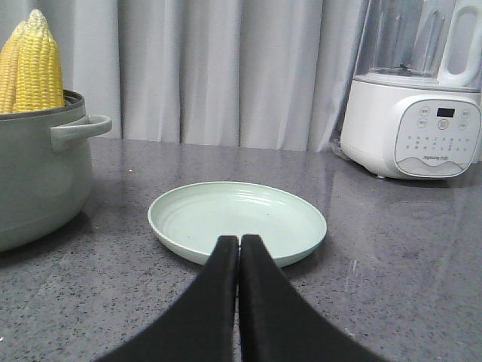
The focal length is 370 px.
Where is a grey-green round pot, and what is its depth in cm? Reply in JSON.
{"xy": [46, 162], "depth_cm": 34.3}
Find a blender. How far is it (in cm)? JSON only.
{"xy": [412, 121], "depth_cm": 61.0}
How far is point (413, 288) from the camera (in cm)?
36.1
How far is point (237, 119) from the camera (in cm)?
80.7
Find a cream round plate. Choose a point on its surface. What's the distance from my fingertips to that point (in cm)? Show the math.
Where the fingertips would meet: pixel (241, 262), depth ≈ 12.0 cm
Cream round plate: pixel (190, 216), depth ≈ 44.7 cm
Ahead = object depth − fingertip depth = 44.7 − 12.0 = 32.7 cm
Right of the fingertips ≈ -6.1 cm
Down from the fingertips ≈ 2.7 cm
Distance = √(ahead² + right² + down²) = √(32.7² + (-6.1)² + 2.7²) = 33.4 cm
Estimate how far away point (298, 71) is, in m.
0.776
